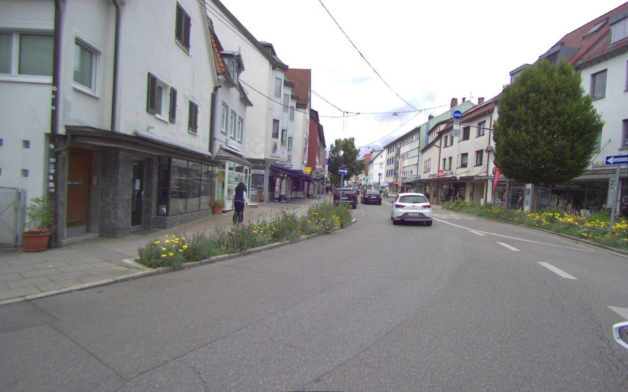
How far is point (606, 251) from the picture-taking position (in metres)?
8.70

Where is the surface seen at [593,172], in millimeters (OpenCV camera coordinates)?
(17108, -1520, 19874)

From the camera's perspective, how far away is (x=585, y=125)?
1661cm

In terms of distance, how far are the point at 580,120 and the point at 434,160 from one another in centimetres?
2721

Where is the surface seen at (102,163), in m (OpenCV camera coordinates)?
(-5.65, -0.88, 8.53)

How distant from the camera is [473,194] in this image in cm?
3447

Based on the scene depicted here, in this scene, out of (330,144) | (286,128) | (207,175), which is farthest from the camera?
(330,144)

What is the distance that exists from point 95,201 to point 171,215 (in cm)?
259

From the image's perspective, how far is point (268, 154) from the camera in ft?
79.2

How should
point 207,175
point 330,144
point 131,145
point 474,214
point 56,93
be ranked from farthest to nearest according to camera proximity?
1. point 330,144
2. point 474,214
3. point 207,175
4. point 131,145
5. point 56,93

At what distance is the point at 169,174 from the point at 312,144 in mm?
33697

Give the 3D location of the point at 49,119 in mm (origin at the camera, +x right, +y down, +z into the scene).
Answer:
(-5753, -1642, 6934)

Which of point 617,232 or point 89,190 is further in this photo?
point 617,232

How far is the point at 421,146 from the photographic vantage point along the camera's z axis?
5159cm

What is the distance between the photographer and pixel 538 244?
30.9 ft

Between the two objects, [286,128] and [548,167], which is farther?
[286,128]

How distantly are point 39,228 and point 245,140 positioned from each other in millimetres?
17757

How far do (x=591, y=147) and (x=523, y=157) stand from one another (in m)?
6.91

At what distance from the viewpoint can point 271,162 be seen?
983 inches

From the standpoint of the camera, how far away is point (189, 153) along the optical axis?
11.9m

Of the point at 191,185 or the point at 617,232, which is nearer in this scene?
the point at 617,232

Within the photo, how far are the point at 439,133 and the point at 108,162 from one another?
4121 centimetres

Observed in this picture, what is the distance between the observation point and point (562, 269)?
6.37 metres
